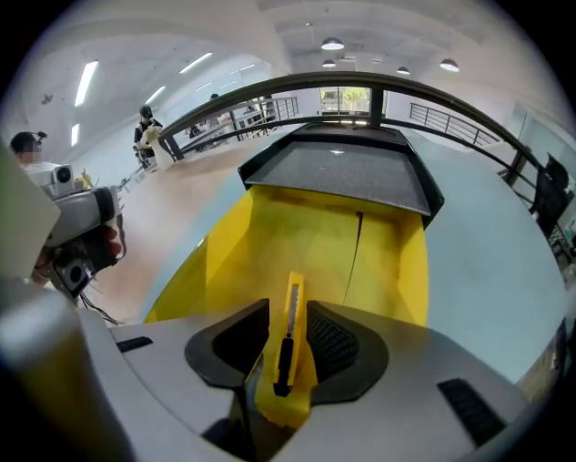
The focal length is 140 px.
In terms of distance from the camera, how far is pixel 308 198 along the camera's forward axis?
0.19m

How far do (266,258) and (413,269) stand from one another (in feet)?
0.47

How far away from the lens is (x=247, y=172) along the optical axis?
0.509 ft

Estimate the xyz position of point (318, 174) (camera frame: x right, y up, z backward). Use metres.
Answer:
(0.032, 0.061, -0.140)

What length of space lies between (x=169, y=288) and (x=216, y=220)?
0.14 m

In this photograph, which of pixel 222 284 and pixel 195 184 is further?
pixel 195 184

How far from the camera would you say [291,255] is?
0.15 meters

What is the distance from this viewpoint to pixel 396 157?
5.82 inches

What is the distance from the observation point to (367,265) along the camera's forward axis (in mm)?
123

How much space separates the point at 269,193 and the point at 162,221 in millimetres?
285

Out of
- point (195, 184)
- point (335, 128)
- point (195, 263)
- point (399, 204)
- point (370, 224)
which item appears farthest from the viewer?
point (195, 184)

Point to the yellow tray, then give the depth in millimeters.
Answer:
(305, 236), 158 millimeters

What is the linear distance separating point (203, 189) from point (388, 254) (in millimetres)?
400

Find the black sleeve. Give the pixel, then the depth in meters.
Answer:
(341, 176), 0.132 meters

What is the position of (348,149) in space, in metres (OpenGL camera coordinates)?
(0.088, 0.118, -0.174)

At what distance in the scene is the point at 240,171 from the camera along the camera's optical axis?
146 millimetres

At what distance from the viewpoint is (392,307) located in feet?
0.31

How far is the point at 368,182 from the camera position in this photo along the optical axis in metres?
0.12

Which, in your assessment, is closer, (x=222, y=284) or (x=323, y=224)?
(x=222, y=284)
